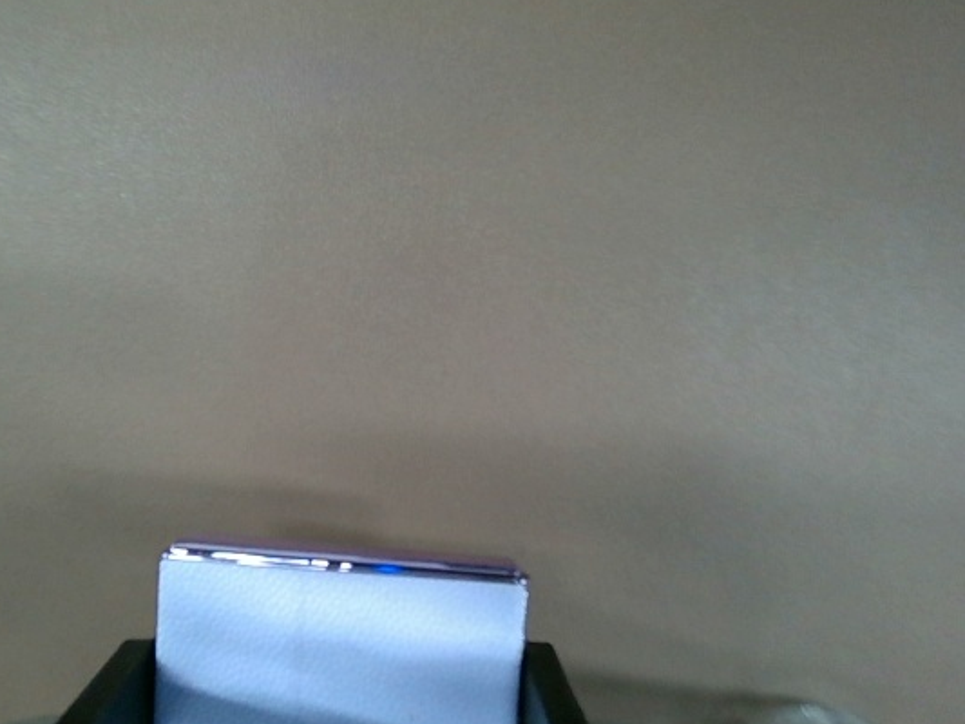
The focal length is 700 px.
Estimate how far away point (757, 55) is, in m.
0.194
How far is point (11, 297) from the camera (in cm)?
19.9
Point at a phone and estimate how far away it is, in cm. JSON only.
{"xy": [339, 683], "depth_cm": 14.0}
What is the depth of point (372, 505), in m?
0.208
